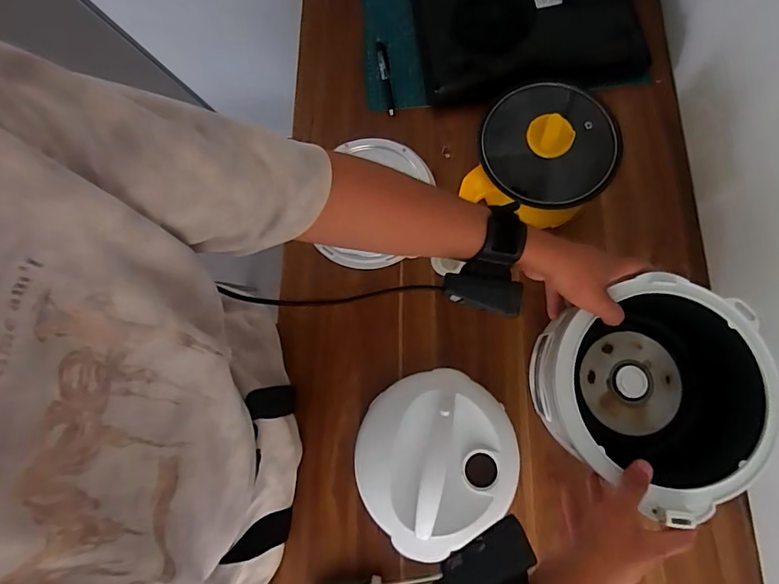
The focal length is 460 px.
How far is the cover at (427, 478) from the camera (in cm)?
57.0
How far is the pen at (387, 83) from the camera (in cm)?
74.6
